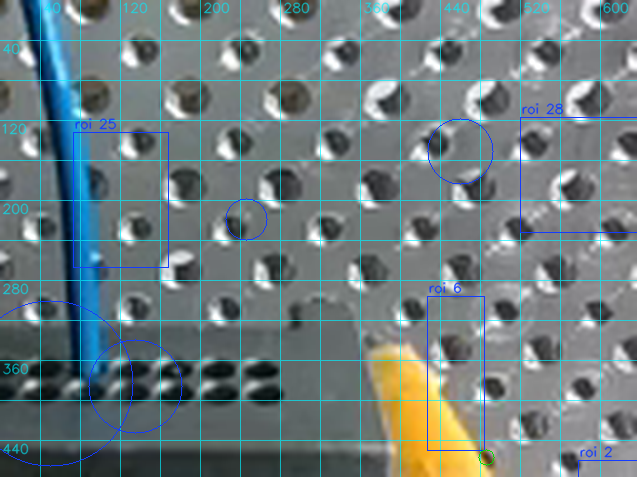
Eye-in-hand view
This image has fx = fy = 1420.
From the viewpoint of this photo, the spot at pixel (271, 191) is 29.9 cm away.
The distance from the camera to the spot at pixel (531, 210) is 30.6 cm.
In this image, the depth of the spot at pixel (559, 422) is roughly 33.4 cm.
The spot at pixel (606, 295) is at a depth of 31.9 cm.
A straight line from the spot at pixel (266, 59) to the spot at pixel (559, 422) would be 11.3 cm long.
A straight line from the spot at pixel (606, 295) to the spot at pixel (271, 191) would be 7.7 cm long.
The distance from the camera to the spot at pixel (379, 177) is 30.3 cm.
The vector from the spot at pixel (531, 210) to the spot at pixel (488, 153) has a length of 1.7 cm.
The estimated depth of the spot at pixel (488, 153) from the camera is 29.8 cm.
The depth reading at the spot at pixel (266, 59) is 28.1 cm.
